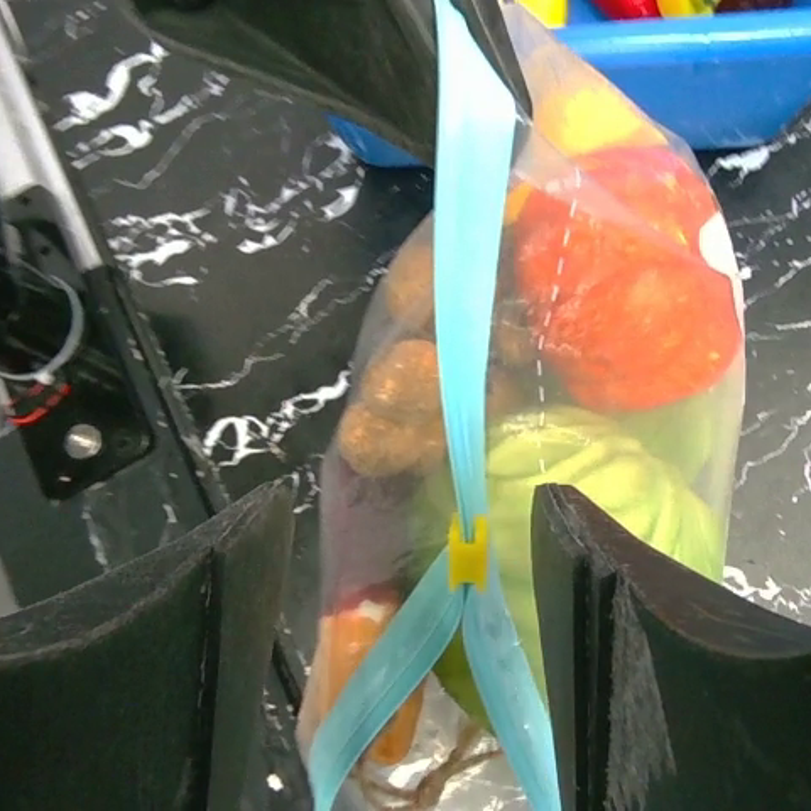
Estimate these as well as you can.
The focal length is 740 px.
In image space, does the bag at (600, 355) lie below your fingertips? No.
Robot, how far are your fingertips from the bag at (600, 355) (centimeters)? 5.5 cm.
